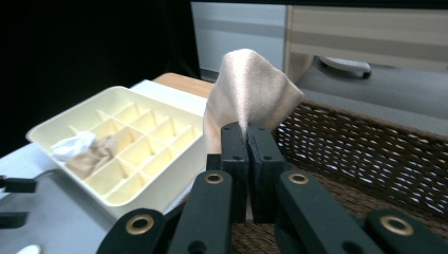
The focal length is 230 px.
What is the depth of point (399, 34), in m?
1.122
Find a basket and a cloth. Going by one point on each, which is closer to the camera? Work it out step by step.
Basket: at (375, 160), depth ≈ 30.6 cm
Cloth: at (91, 160), depth ≈ 35.8 cm
Comparison: 30.6 < 35.8
Closer: basket
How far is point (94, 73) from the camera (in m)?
1.278
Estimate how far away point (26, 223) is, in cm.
35.1
